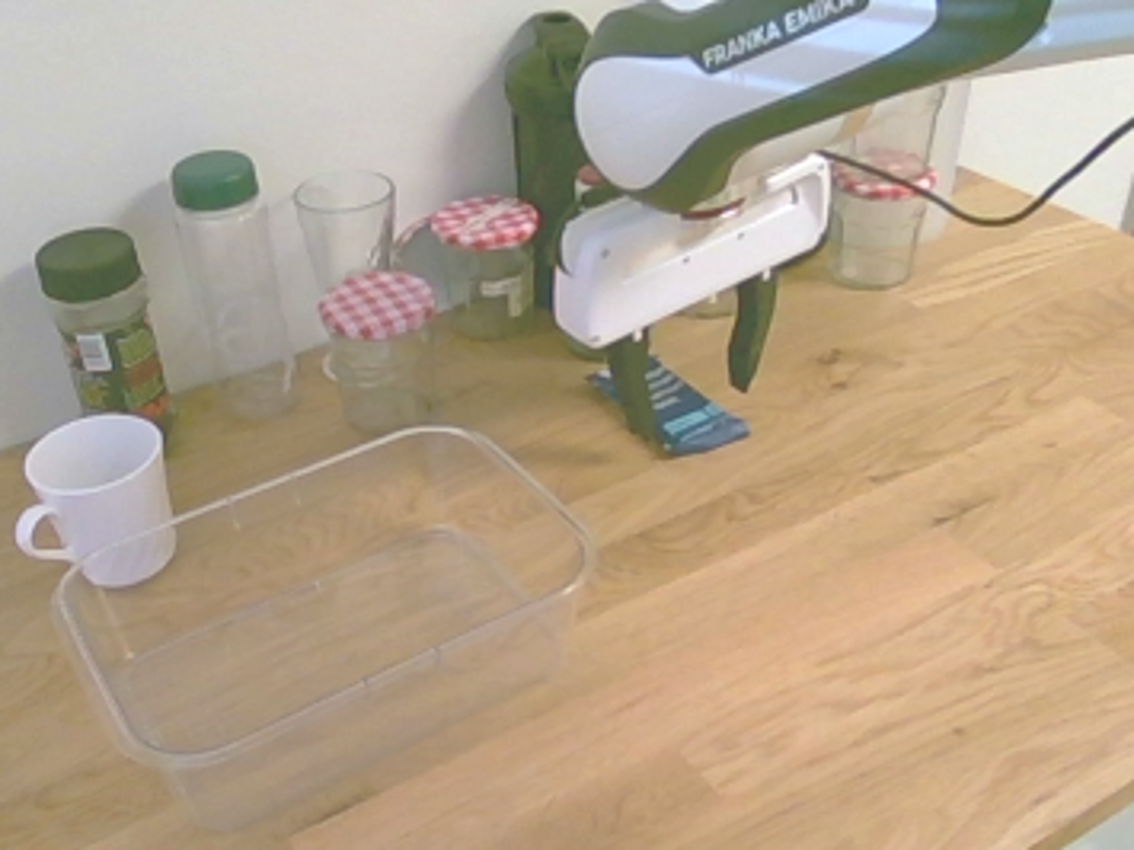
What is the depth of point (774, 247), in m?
0.801
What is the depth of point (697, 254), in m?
0.767
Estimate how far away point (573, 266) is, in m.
0.735
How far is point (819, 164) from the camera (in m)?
0.773
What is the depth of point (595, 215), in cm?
72.6
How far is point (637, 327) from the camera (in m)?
0.771
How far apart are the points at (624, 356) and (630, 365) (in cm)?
0.7
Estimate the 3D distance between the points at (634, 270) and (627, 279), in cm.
0.8
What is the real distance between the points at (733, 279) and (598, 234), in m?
0.118
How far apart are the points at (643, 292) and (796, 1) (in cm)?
28.0
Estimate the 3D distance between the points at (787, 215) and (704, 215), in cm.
8.1
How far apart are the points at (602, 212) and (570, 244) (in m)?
0.027
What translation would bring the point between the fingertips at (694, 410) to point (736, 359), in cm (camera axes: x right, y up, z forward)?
2.9, 3.6, 0.3
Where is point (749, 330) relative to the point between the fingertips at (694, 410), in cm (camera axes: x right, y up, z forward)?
3.2, 5.2, -2.4
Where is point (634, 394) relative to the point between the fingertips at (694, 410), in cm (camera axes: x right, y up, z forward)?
-4.8, 0.8, -4.7
